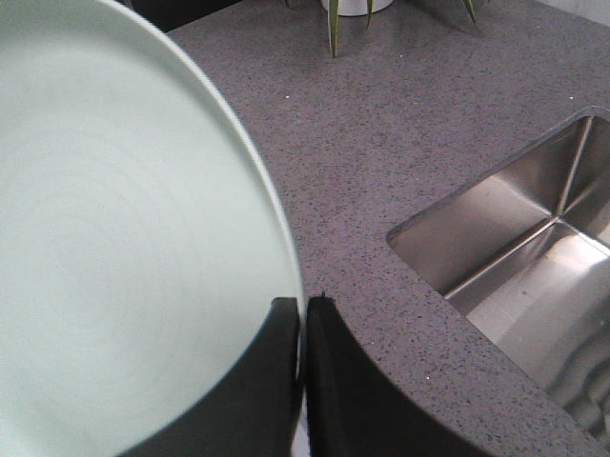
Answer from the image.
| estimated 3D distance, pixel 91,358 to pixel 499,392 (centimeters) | 33 |
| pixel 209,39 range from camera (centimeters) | 87 |
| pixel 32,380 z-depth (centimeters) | 17 |
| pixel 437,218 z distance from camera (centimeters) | 54 |
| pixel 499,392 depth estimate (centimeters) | 38 |
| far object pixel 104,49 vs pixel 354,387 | pixel 104,49 |
